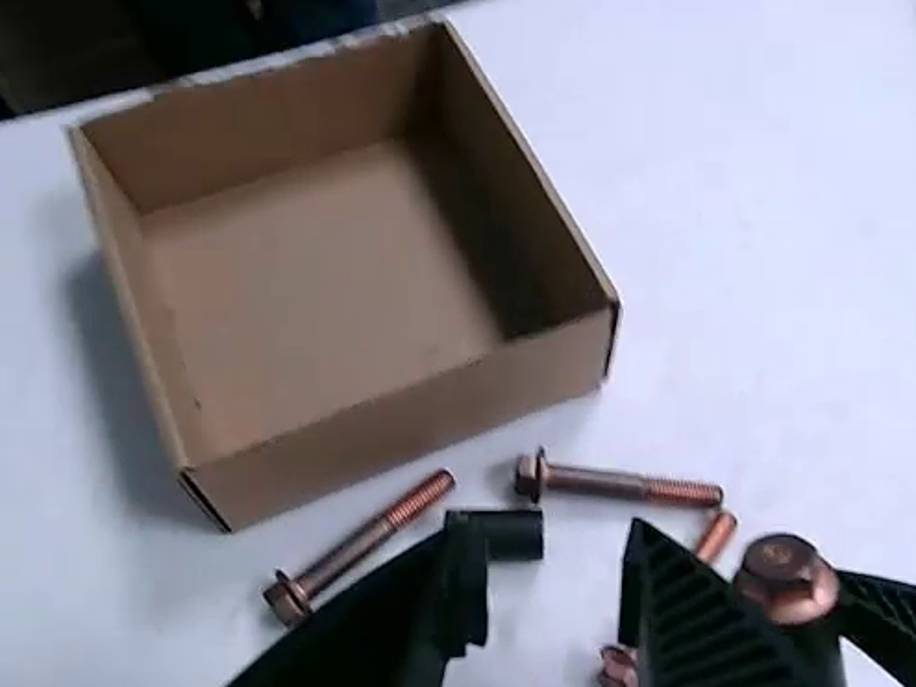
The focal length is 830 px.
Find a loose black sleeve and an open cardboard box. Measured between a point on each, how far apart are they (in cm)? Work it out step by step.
Loose black sleeve: at (500, 534), depth ≈ 29.3 cm
Open cardboard box: at (398, 430), depth ≈ 30.5 cm
Gap across the image ≈ 5.2 cm
Depth gap = 30.5 - 29.3 = 1.2 cm
Distance = √(gap across the image² + depth gap²) = √(5.2² + 1.2²) = 5.3 cm
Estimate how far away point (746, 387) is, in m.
0.341
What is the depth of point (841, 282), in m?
0.370
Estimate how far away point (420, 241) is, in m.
0.387
